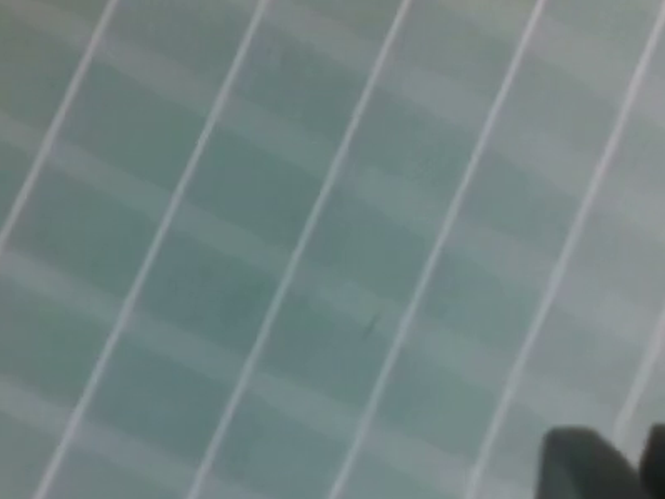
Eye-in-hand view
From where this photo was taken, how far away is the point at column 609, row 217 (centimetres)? 41.1 cm
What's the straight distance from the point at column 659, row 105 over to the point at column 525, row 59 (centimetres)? 6.0 cm
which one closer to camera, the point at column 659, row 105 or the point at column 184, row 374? the point at column 184, row 374
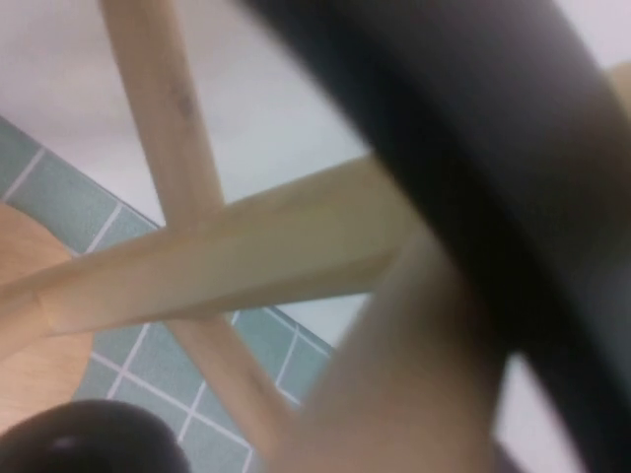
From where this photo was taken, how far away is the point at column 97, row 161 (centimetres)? 33.9 cm
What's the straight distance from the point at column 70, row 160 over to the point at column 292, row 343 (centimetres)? 18.2 cm
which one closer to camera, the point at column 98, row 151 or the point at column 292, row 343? the point at column 98, row 151
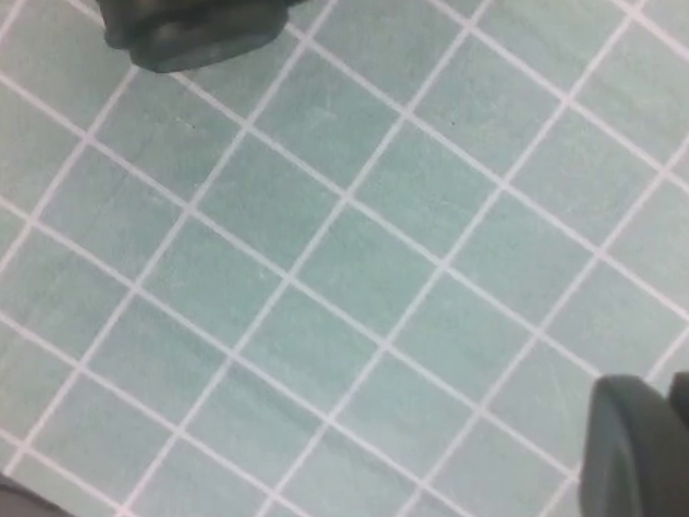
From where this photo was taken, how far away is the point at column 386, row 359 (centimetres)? 37.2 cm
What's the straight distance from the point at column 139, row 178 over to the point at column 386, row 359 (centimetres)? 12.4 cm
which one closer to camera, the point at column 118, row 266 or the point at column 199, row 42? the point at column 199, row 42
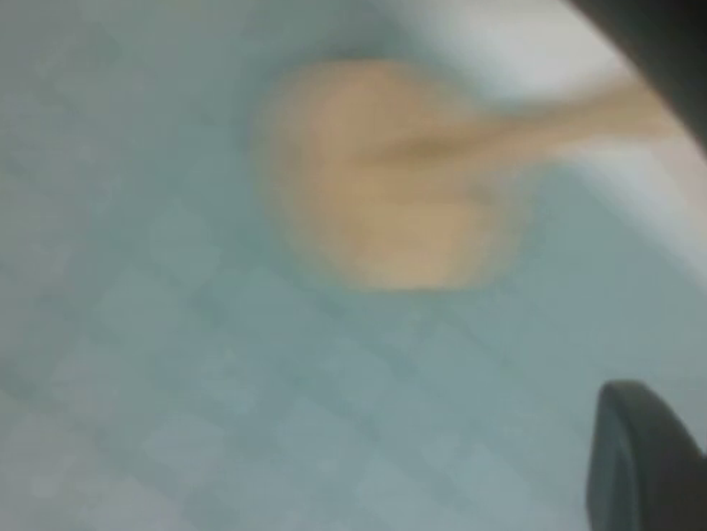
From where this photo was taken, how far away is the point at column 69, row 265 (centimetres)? 37.1 cm
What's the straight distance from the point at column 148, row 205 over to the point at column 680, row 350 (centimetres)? 31.3 cm
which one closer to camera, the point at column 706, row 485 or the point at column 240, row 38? the point at column 706, row 485
